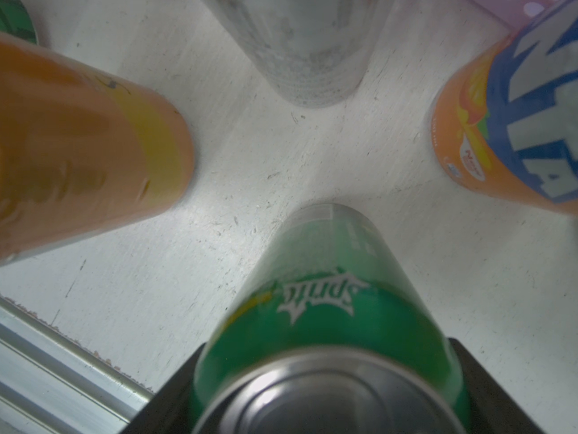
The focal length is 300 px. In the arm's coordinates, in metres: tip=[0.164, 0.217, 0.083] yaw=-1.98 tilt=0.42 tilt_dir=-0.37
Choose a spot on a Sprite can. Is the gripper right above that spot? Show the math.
Sprite can: at (326, 317)
Going straight down, the gripper lands at: (312, 270)
Offset right in the picture ≈ 0.004 m
Offset up in the picture ≈ 0.027 m (measured in the arm's xy plane; from this camera angle, the point appears below the landing spot)
Picture right, in the arm's axes = (cos(yaw), sin(yaw)) = (cos(-1.98), sin(-1.98)) = (-0.398, -0.917)
Picture up, in the arm's axes = (-sin(yaw), cos(yaw)) = (0.917, -0.398)
Move = offset right * picture right + offset up * picture up = 0.004 * (-0.398, -0.917) + 0.027 * (0.917, -0.398) = (0.023, -0.014) m
Target = tip + move = (0.164, 0.217) + (0.023, -0.014) = (0.187, 0.203) m
Distance to move = sqrt(0.023^2 + (-0.014)^2) = 0.027 m
Lined up (within 0.02 m)? 0.027 >= 0.02, so no
